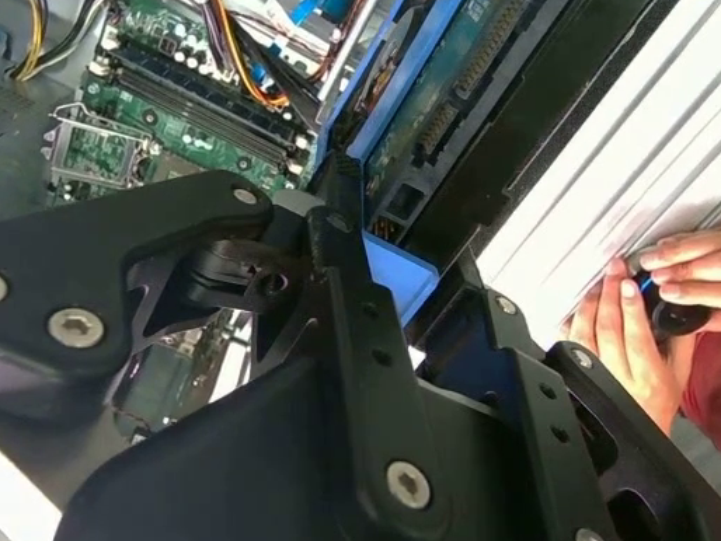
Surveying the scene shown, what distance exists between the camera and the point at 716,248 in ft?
1.377

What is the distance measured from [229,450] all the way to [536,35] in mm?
93

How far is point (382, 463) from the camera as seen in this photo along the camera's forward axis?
65 mm

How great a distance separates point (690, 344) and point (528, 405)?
18.82 inches

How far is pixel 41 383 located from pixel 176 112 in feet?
1.218

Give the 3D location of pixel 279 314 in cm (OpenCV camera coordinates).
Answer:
(-1.5, 0.8, 10.7)

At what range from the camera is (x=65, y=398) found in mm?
63

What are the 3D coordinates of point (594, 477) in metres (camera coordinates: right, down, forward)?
(0.033, 0.029, 0.080)

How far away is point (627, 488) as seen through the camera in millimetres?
99

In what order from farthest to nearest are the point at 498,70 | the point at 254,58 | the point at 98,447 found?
the point at 254,58 → the point at 498,70 → the point at 98,447

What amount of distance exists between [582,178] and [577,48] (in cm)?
36.1

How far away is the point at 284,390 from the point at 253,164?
1.193 ft

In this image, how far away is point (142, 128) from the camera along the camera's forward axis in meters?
0.408

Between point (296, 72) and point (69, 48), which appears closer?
point (296, 72)

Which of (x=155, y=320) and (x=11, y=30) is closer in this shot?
(x=155, y=320)

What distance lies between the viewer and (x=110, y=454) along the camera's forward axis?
0.218ft

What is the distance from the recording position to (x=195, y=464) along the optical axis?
0.205 feet

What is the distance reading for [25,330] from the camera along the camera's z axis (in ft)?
0.204

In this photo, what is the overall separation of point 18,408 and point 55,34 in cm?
40.0

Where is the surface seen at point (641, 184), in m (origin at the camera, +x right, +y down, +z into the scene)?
(0.224, -0.069, 0.440)

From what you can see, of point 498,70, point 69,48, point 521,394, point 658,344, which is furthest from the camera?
point 658,344

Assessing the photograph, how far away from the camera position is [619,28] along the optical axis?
0.102 meters

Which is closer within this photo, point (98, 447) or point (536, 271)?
point (98, 447)
